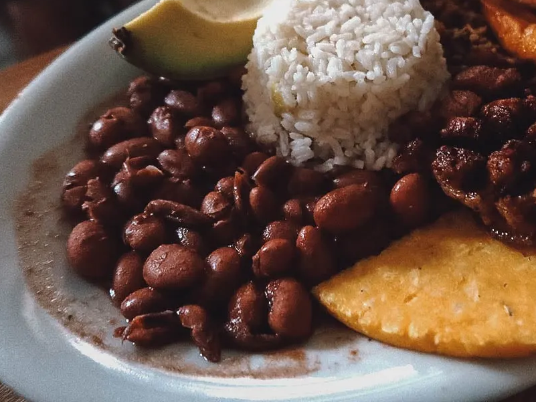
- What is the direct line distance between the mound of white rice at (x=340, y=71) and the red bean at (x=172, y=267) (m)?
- Around 0.094 m.
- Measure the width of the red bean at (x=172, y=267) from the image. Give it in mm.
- It's about 14 mm across.
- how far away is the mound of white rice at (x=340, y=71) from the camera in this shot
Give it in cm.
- About 34.5 cm.
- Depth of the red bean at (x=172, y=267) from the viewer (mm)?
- The camera is 301 mm from the red bean at (x=172, y=267).
